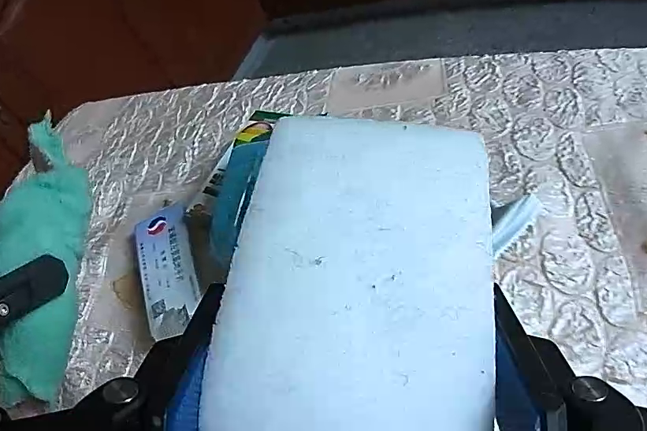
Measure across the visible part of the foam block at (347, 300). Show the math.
Real size ≈ 5.5 cm
Edge pixels: (225, 291), (492, 311)
Apparent size = √((492 - 225)² + (311 - 291)²) = 268 px
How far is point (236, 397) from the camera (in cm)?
8.2
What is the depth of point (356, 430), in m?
0.079
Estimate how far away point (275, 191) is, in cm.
11.0
